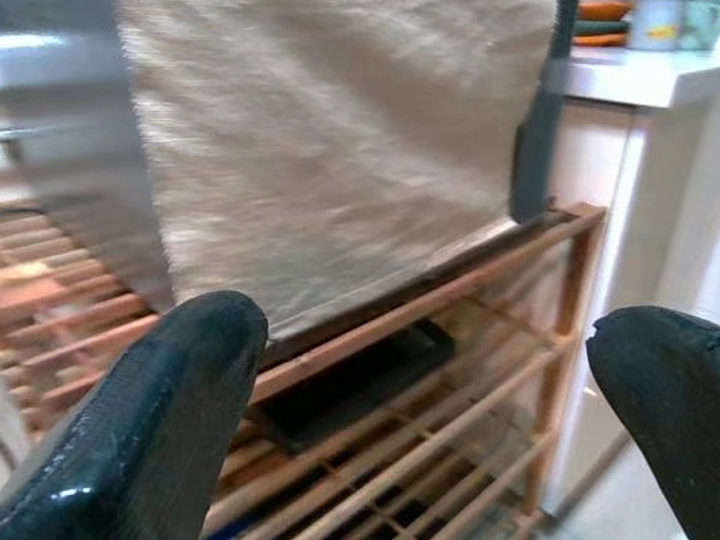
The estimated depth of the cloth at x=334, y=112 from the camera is 0.36 metres.
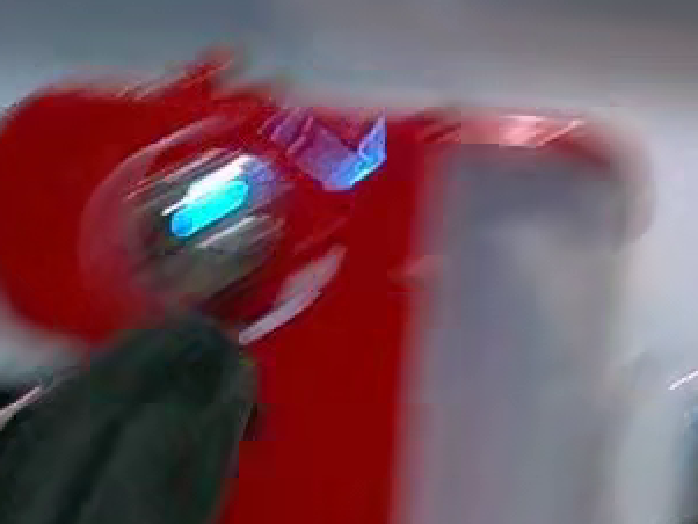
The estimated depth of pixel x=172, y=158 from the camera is 0.30 metres.
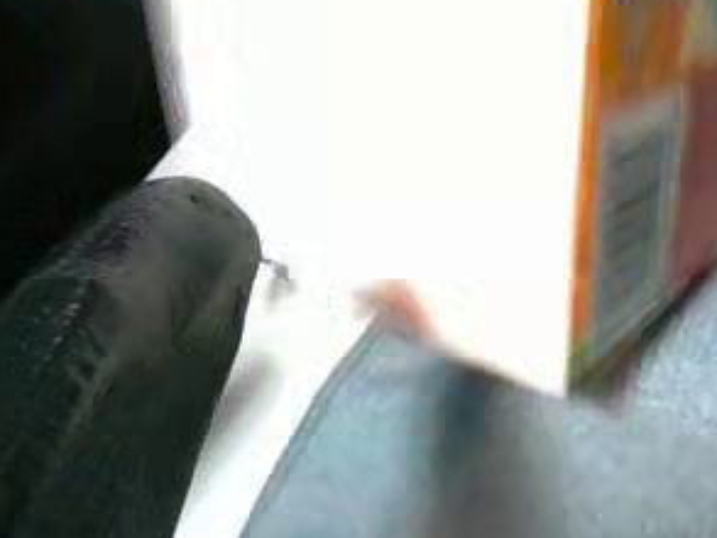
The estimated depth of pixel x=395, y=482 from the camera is 0.15 metres.
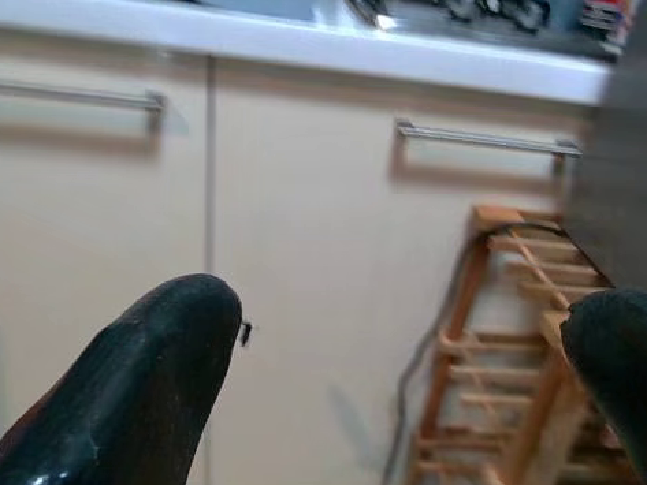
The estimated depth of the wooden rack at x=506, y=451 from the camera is 0.51 metres.
